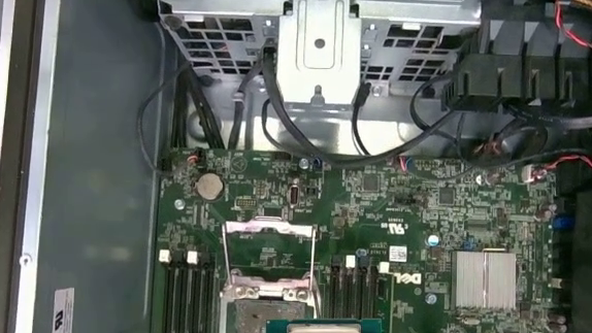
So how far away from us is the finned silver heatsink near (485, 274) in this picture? 29.9 cm
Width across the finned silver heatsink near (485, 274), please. 4.5 cm
